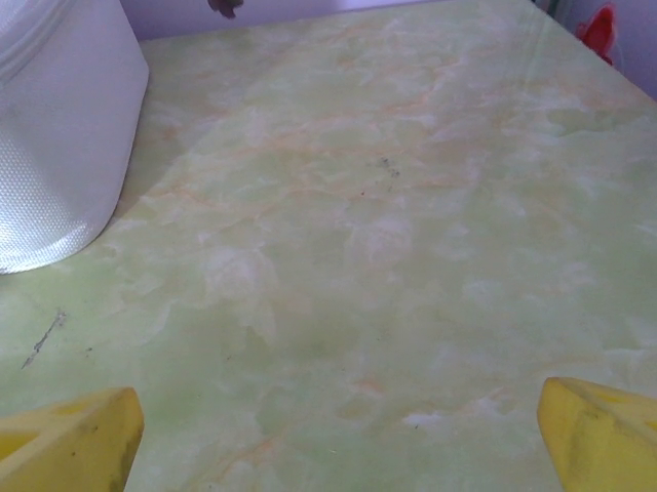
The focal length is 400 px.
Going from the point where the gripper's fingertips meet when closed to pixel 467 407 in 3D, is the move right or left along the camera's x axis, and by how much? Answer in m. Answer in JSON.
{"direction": "right", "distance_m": 0.049}

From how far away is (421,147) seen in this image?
0.249m

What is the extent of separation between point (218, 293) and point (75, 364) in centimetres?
6.5

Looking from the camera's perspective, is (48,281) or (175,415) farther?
(48,281)

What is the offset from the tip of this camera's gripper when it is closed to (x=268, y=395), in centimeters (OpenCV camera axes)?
(-2.6, 2.2, 6.3)

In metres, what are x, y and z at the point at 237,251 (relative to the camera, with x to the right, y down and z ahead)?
(-0.047, 0.003, 0.203)

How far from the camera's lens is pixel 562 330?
6.55 inches

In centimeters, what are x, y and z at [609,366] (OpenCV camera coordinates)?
(10.9, 4.7, 15.6)

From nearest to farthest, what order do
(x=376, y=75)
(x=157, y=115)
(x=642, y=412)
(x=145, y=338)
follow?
(x=642, y=412) < (x=145, y=338) < (x=157, y=115) < (x=376, y=75)

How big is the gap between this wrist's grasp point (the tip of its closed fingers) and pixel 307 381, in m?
0.069

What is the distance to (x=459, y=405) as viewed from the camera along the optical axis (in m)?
0.150

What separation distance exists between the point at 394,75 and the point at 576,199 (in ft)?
0.538

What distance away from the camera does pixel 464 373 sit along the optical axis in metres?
0.157

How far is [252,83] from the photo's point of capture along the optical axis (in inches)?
12.15

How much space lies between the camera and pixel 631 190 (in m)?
0.215

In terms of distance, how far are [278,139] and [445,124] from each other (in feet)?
0.360

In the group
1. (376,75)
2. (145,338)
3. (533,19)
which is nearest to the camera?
(145,338)

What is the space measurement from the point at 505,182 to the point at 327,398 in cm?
15.4

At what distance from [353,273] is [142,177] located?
14.7cm

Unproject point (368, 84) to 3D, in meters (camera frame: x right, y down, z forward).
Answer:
(0.027, -0.122, 0.299)

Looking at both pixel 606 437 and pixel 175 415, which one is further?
pixel 175 415

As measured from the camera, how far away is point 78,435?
0.073 m

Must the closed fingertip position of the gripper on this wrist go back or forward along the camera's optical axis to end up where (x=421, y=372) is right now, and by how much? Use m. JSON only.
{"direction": "forward", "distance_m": 0.066}

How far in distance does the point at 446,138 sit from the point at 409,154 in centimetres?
2.9

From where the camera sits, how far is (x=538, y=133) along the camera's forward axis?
252mm

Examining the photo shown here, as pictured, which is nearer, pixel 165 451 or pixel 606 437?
pixel 606 437

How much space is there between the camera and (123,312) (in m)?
0.183
